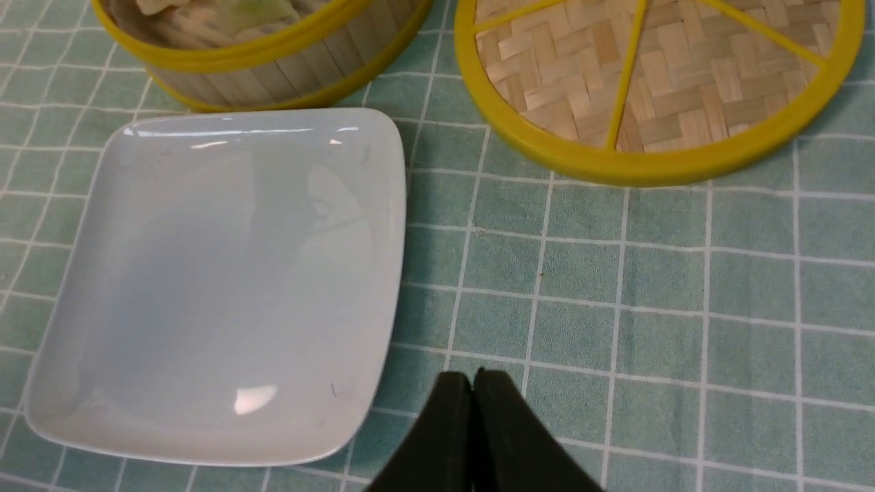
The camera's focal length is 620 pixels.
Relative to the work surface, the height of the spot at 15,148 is 0.0 inches.
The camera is 14.0 inches above the work surface.
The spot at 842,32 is 0.7 inches above the work surface.
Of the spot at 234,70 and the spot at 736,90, the spot at 234,70 is higher.
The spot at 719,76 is 0.9 inches above the work surface.
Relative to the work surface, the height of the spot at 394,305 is 0.6 inches.
